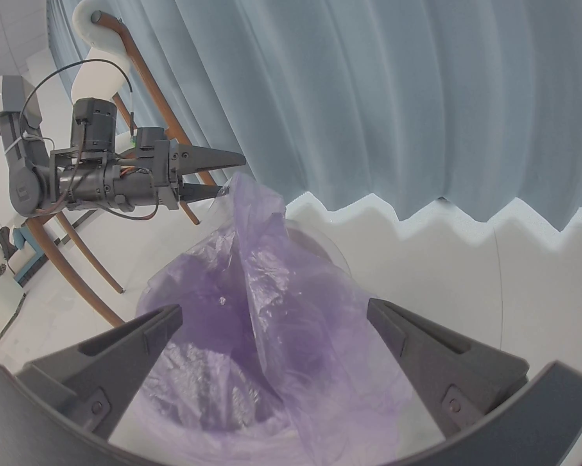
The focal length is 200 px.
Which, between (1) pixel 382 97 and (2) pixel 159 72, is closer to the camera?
(1) pixel 382 97

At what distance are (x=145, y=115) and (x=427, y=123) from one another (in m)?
1.094

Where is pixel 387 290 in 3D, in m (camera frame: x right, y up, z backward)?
(0.189, -0.115, -0.379)

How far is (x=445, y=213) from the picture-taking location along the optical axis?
1.490 feet

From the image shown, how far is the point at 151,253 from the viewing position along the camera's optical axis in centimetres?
79.8

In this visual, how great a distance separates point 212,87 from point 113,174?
479 mm

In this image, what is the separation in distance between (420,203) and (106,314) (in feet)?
2.498

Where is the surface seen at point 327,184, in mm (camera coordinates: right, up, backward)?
(98, 127, -530)

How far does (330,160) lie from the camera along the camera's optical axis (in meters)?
0.484

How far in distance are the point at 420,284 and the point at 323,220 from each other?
0.307m

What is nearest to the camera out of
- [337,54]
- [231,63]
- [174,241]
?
[337,54]

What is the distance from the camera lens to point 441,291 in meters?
0.334

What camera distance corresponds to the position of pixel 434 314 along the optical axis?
31.0 centimetres

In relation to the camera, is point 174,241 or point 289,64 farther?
point 174,241

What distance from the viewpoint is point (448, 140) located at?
346 millimetres

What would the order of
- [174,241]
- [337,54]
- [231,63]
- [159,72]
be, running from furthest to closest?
[174,241] → [159,72] → [231,63] → [337,54]

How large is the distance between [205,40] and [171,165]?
1.475 feet

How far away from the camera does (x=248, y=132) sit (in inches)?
20.02

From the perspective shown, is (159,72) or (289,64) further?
(159,72)

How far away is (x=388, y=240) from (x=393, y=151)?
0.671 ft

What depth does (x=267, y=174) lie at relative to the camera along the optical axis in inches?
23.34

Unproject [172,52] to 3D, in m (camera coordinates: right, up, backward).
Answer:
(-0.360, 0.544, -0.411)

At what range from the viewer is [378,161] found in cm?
47.0
